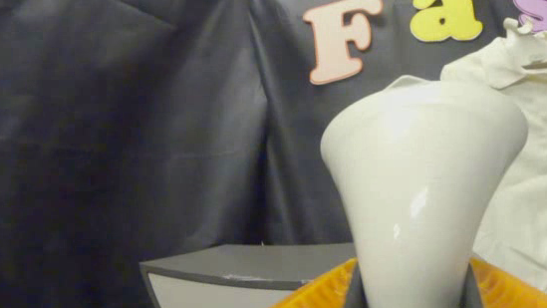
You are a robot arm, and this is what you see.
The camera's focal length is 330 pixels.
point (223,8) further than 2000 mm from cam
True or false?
False
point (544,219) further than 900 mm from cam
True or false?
False
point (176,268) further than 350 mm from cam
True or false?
True
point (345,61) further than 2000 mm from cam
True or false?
False
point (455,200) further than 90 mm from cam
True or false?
True
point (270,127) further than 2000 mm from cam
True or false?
False
